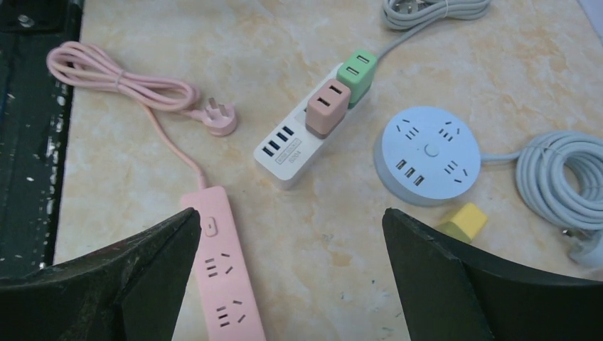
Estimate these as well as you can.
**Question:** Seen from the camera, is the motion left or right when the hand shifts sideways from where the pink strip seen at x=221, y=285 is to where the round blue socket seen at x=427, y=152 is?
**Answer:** Right.

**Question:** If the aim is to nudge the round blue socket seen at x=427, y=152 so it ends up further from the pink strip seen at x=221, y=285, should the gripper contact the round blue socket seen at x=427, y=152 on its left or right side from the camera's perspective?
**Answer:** Left.

